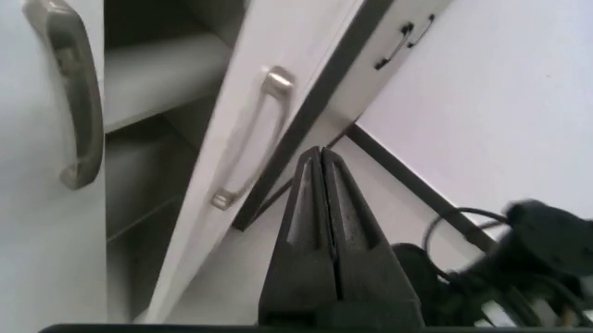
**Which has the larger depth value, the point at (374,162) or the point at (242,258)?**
The point at (374,162)

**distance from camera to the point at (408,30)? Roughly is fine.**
Approx. 56 cm

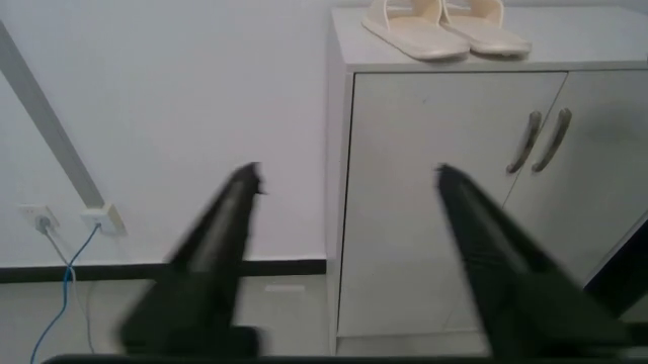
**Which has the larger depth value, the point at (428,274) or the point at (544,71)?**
The point at (428,274)

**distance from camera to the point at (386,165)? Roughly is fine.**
Approx. 38 cm

